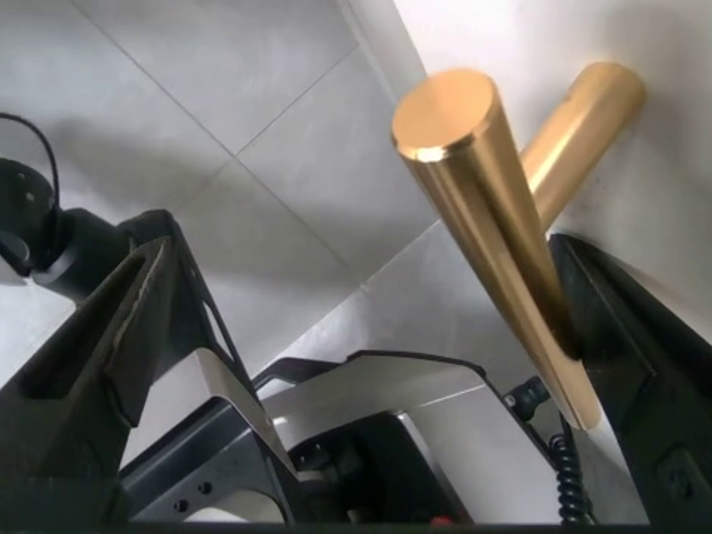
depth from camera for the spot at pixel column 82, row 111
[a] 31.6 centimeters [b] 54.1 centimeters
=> b
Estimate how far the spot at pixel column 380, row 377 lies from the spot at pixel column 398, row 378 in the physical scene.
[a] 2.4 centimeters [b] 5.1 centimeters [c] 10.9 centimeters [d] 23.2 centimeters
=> a
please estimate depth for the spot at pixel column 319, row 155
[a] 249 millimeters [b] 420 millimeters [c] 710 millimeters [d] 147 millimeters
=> c
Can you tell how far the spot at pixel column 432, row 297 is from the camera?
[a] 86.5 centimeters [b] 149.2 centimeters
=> a
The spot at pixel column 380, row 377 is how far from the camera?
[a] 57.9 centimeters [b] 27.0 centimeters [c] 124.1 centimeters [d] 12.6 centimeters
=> a
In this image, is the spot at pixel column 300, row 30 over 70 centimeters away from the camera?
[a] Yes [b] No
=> b
